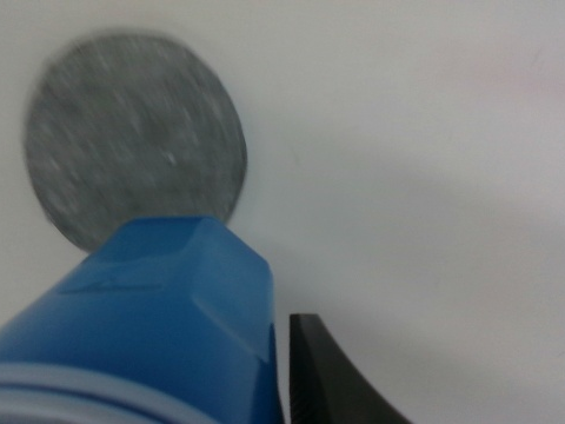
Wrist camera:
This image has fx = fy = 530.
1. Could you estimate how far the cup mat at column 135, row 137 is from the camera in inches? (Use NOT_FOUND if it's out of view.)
Approx. 7.9 inches
